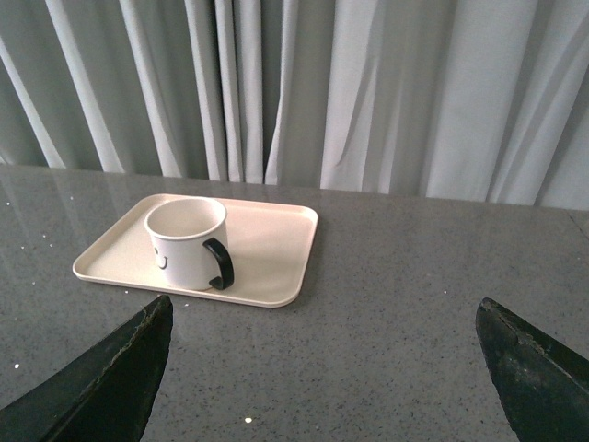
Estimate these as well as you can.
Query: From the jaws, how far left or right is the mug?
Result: 6 in to the left.
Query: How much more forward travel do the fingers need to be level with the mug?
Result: 13 in.
